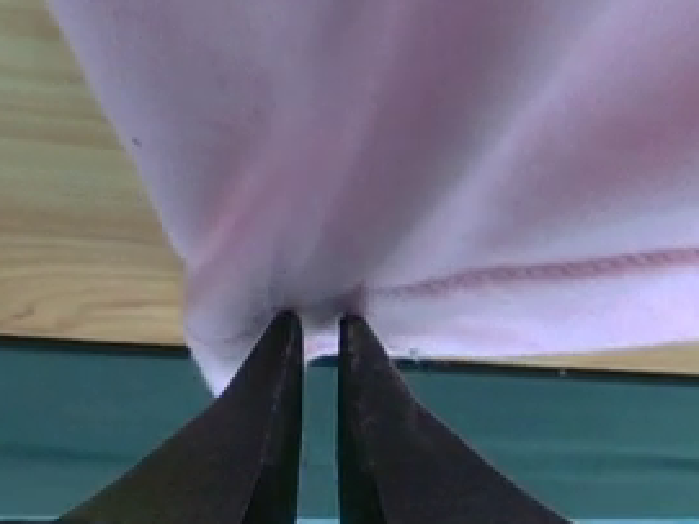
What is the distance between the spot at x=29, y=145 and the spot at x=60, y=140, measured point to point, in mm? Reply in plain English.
The spot at x=60, y=140 lies at a distance from the spot at x=29, y=145 of about 4mm.

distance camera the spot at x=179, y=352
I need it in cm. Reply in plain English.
The distance between the lens and the spot at x=179, y=352 is 17.5cm.

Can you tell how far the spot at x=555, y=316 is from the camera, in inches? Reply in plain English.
The depth of the spot at x=555, y=316 is 5.9in.

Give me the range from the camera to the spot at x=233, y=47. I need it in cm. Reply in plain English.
The camera sees the spot at x=233, y=47 at a depth of 9.3cm.

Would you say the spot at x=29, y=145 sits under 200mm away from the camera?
yes

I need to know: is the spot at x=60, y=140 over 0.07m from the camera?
yes

